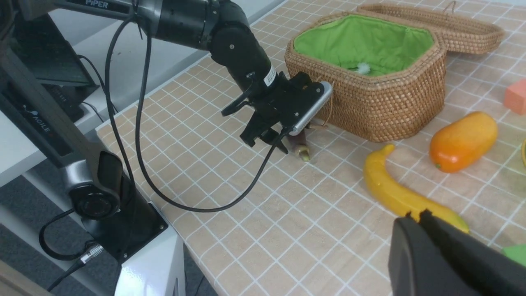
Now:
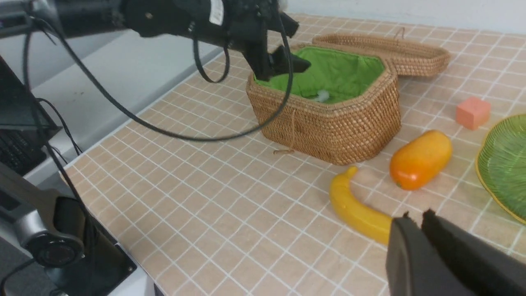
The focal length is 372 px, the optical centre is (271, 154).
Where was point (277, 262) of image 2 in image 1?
[305, 233]
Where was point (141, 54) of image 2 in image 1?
hidden
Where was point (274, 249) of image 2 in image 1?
[303, 221]
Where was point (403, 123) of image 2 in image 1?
[446, 103]
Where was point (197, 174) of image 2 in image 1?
[229, 141]
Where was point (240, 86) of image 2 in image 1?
[276, 54]
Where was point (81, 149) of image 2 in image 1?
[117, 108]
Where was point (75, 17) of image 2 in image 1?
moved
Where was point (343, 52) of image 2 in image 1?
[390, 24]
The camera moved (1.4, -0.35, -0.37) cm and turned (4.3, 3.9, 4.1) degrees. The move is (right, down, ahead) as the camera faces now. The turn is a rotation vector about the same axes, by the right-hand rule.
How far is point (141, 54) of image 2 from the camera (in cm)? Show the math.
Same point in image 1: hidden, so can't triangulate
Depth by eye ≈ 135.4 cm
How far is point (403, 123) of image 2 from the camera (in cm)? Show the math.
Same point in image 1: (446, 103)
Lens distortion: small
Corrected for the turn = (446, 103) rotated by (-4.3, -3.9, -4.1) degrees = (412, 121)
Parallax in x = 412 − 403 = 9 px, too small to triangulate
Depth by eye ≈ 67.6 cm
